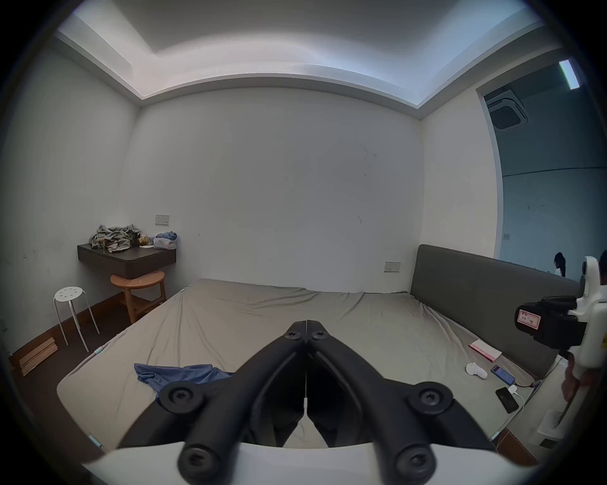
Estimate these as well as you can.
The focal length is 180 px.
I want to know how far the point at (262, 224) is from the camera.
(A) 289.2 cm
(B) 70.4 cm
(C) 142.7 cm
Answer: (C) 142.7 cm
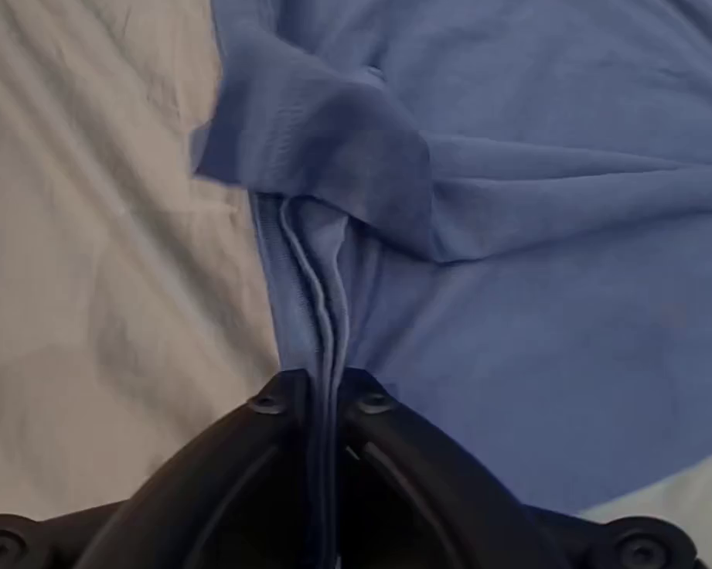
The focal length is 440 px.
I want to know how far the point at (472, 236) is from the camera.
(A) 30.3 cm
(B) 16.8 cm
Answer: (B) 16.8 cm
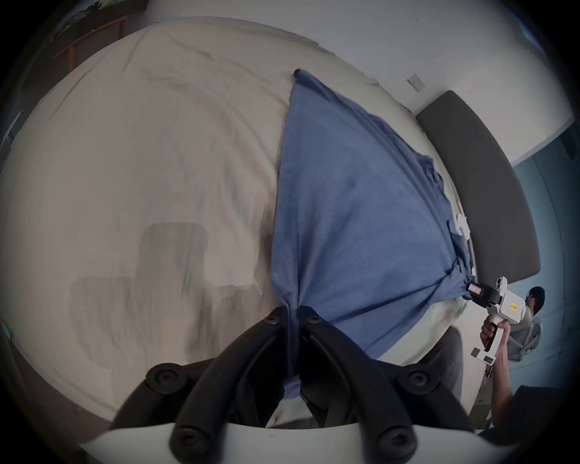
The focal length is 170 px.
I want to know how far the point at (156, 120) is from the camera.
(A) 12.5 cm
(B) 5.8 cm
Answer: (A) 12.5 cm
